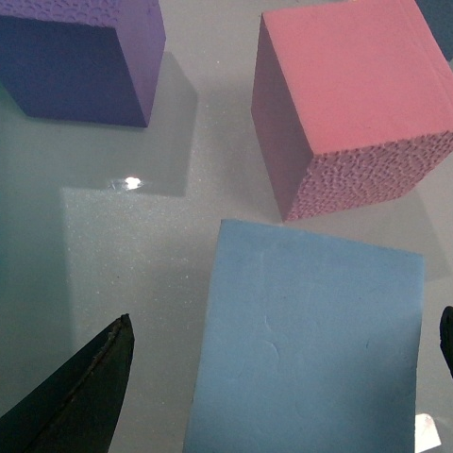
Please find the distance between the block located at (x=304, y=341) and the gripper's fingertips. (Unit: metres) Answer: 0.011 m
